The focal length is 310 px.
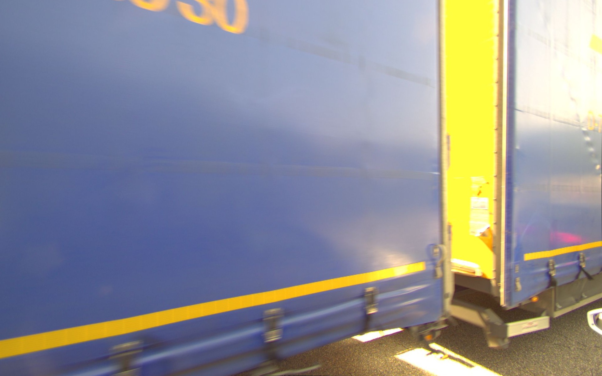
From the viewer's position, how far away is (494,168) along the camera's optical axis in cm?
295

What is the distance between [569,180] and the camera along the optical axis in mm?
2943

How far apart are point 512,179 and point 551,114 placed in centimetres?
63

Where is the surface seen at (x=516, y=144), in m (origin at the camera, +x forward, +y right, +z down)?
(2.78, 1.92, -0.39)

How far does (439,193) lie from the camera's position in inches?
81.5

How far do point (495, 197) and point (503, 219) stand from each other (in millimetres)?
243

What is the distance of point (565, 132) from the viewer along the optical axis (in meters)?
2.86

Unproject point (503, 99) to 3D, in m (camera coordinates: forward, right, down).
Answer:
(2.90, 1.88, -0.82)

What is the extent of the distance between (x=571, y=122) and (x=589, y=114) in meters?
0.44

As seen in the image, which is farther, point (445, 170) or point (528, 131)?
point (528, 131)

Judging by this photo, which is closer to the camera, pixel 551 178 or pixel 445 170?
pixel 445 170

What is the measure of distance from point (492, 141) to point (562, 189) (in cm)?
72

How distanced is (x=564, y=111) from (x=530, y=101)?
1.76 ft

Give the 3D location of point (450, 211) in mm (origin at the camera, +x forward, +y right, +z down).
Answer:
(2125, 1011, 138)

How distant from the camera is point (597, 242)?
10.7ft

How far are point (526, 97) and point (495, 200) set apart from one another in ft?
3.01

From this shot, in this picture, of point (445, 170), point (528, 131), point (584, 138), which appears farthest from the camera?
point (584, 138)

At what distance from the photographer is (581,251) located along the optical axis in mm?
3052

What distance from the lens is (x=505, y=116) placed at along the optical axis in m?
2.87

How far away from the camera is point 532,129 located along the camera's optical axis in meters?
2.61

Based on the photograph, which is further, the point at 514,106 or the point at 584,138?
the point at 584,138

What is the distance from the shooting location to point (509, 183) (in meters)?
2.85

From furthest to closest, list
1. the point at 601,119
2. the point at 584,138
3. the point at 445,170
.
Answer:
1. the point at 601,119
2. the point at 584,138
3. the point at 445,170
